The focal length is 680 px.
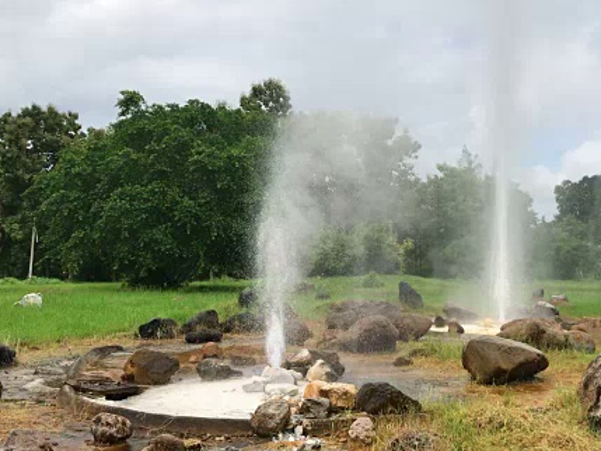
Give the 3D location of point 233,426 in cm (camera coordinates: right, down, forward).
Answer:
(-69, 208, 711)

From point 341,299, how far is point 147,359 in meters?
16.2

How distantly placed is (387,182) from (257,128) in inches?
457

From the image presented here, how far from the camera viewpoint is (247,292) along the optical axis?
70.4ft

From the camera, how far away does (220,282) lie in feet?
132

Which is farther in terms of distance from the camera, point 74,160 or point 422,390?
point 74,160

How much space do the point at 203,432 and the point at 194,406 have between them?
1.03m

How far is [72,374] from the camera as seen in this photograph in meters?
9.91

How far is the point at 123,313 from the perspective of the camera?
18945 mm

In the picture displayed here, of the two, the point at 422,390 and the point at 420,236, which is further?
the point at 420,236

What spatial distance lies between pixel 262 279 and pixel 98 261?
16.6 m

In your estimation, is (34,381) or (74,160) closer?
(34,381)

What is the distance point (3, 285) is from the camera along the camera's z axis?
41.9m

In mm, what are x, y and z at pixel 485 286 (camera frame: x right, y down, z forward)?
(7737, 2550, 28321)

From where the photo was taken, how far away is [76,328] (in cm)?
1583

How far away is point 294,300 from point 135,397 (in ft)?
54.6

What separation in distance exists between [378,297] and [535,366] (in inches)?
690

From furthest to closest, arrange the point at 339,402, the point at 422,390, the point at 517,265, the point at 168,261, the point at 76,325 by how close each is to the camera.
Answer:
the point at 168,261, the point at 517,265, the point at 76,325, the point at 422,390, the point at 339,402

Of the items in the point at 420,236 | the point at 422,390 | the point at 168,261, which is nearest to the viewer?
the point at 422,390

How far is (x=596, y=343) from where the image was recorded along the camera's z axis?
14178mm

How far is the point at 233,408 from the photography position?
316 inches

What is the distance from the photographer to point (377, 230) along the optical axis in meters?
41.8

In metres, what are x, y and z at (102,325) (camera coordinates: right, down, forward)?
(-4.66, 2.36, 16.39)
